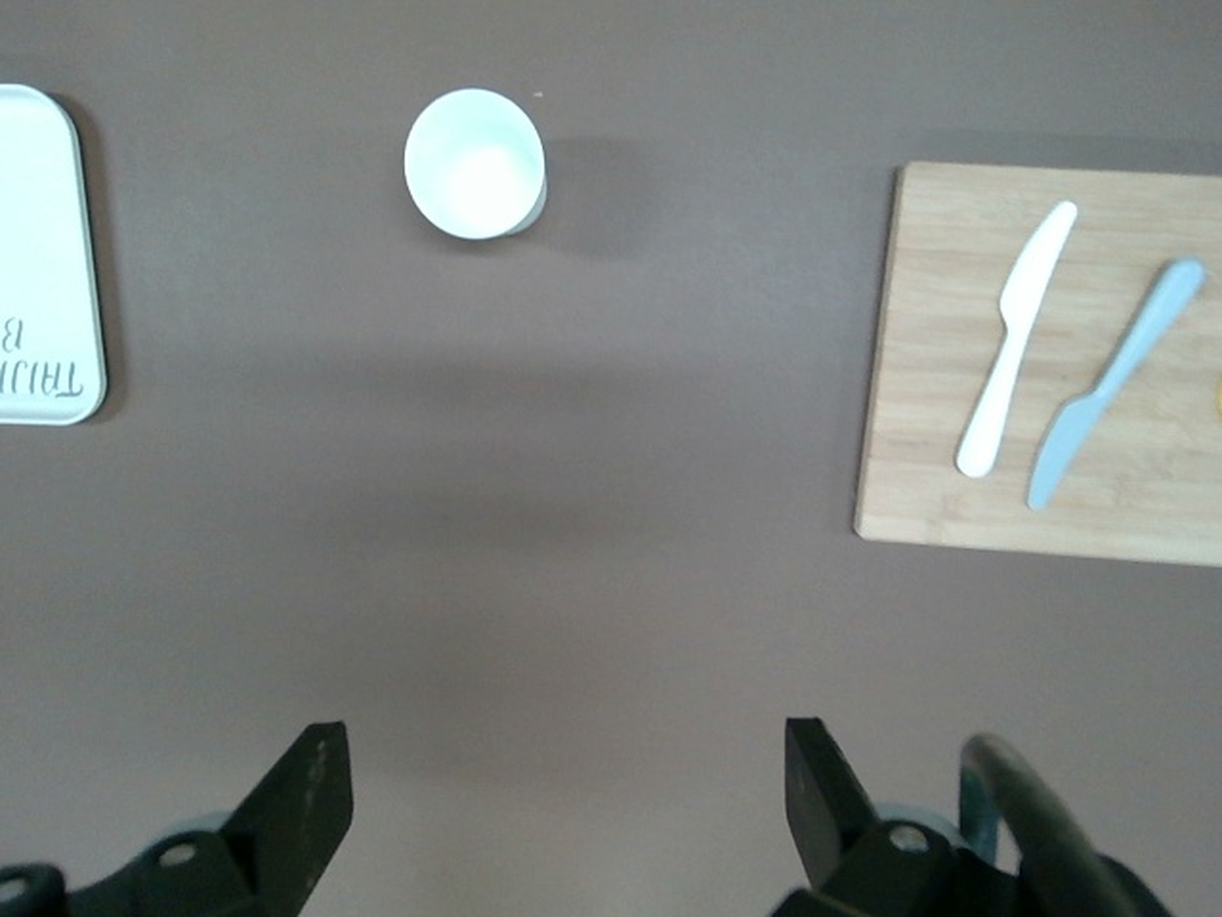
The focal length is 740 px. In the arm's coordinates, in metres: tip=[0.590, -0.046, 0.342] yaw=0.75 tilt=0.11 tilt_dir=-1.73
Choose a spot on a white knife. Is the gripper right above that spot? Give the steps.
White knife: pixel (1024, 287)
Where the gripper would land: (636, 457)
Offset right in the image ≈ 0.239 m
Offset up in the image ≈ 0.108 m
Image right, in the arm's axes = (cos(yaw), sin(yaw)) = (cos(0.75), sin(0.75)) = (0.732, 0.682)
Image up, in the arm's axes = (-sin(yaw), cos(yaw)) = (-0.682, 0.732)
Move = offset right × image right + offset up × image up = 0.239 × (0.732, 0.682) + 0.108 × (-0.682, 0.732) = (0.101, 0.242) m
New position = tip + move = (0.590, -0.046) + (0.101, 0.242) = (0.691, 0.196) m
Length of the move = √(0.101² + 0.242²) = 0.262 m
Lined up (within 0.02 m)? 0.262 ≥ 0.02, so no
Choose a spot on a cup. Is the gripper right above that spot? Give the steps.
Cup: pixel (472, 153)
Where the gripper would land: (636, 457)
Offset right in the image ≈ -0.101 m
Offset up in the image ≈ 0.197 m
Image right, in the arm's axes = (cos(yaw), sin(yaw)) = (cos(0.75), sin(0.75)) = (0.732, 0.682)
Image up, in the arm's axes = (-sin(yaw), cos(yaw)) = (-0.682, 0.732)
Move = offset right × image right + offset up × image up = -0.101 × (0.732, 0.682) + 0.197 × (-0.682, 0.732) = (-0.208, 0.075) m
New position = tip + move = (0.590, -0.046) + (-0.208, 0.075) = (0.382, 0.029) m
Length of the move = √((-0.208)² + 0.075²) = 0.221 m
Lined up (within 0.02 m)? 0.221 ≥ 0.02, so no
